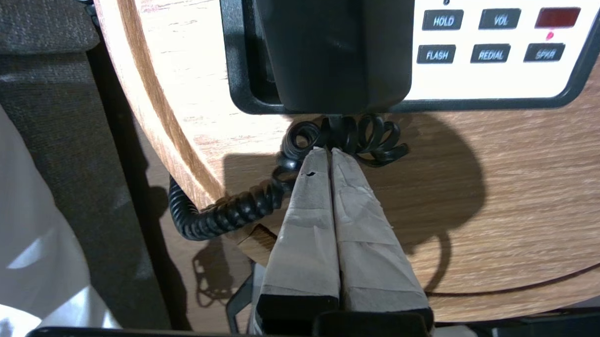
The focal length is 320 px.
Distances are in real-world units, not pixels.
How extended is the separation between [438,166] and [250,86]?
0.382ft

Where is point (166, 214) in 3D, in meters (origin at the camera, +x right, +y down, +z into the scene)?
(-0.351, 0.121, 0.827)

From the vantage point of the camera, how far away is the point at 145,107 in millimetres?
160

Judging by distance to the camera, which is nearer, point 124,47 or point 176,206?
point 124,47

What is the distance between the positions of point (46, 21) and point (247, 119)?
1.629 feet

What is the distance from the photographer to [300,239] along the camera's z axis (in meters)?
0.09

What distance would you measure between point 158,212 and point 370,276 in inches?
33.21

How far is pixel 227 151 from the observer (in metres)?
0.17

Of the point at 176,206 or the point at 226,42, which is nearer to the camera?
the point at 226,42

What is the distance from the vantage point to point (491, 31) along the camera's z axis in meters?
0.13

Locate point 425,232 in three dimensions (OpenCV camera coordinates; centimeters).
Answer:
(7.8, 4.0, 19.6)

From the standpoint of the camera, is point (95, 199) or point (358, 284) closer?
point (358, 284)

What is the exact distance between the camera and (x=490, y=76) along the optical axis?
5.36 inches

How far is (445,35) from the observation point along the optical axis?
0.13m

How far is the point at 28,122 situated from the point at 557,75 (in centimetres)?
59.0

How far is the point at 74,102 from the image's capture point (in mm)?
547

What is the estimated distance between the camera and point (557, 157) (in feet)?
0.59
